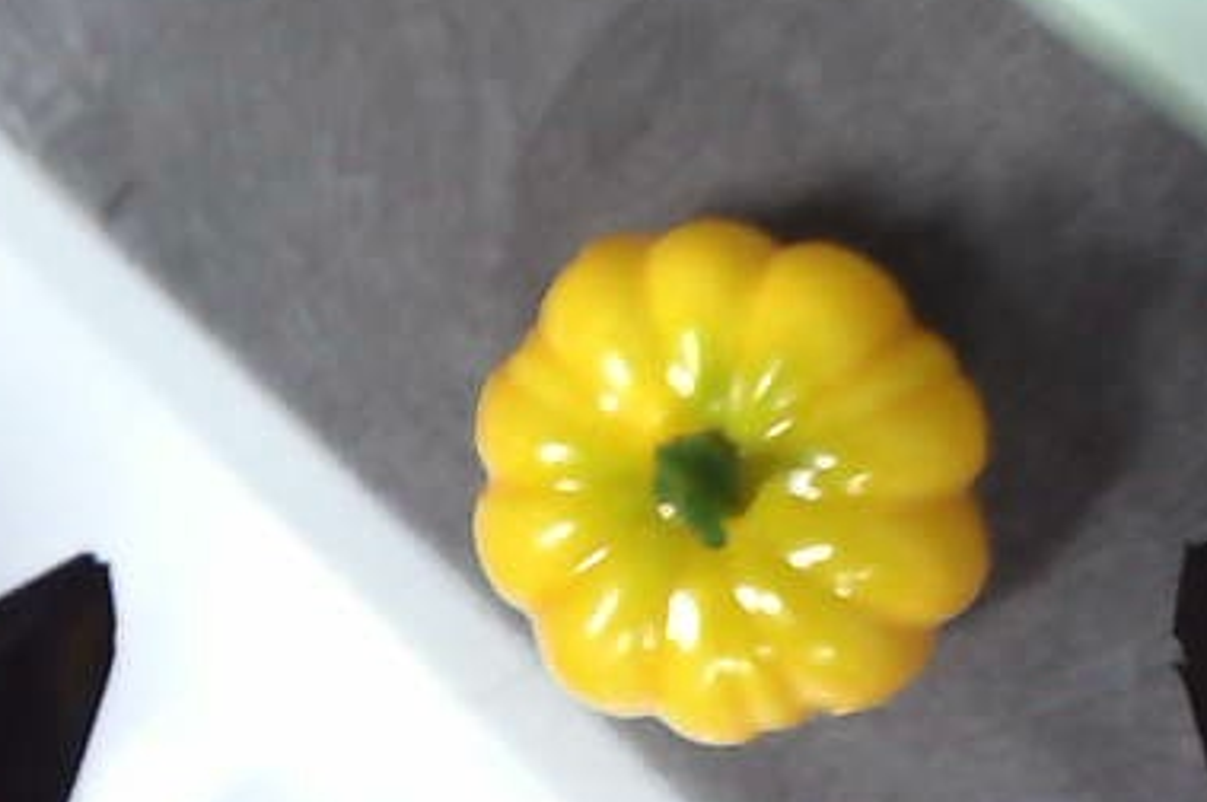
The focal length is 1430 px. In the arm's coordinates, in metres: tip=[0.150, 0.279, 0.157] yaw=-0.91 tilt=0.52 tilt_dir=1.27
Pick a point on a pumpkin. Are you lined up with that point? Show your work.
Pumpkin: at (730, 478)
Going straight down, the gripper lands at: (829, 494)
Gap right in the image ≈ -0.014 m
Gap up in the image ≈ 0.001 m
Image right, in the arm's axes = (cos(yaw), sin(yaw)) = (cos(-0.91), sin(-0.91)) = (0.614, -0.790)
Image up, in the arm's axes = (-sin(yaw), cos(yaw)) = (0.790, 0.614)
Move = gap right * image right + gap up * image up = -0.014 * (0.614, -0.790) + 0.001 * (0.790, 0.614) = (-0.008, 0.012) m
Goal = tip + move = (0.150, 0.279) + (-0.008, 0.012) = (0.142, 0.291) m
Distance to move = sqrt((-0.008)^2 + 0.012^2) = 0.014 m
Lined up (within 0.02 m)? 0.014 < 0.02, so yes
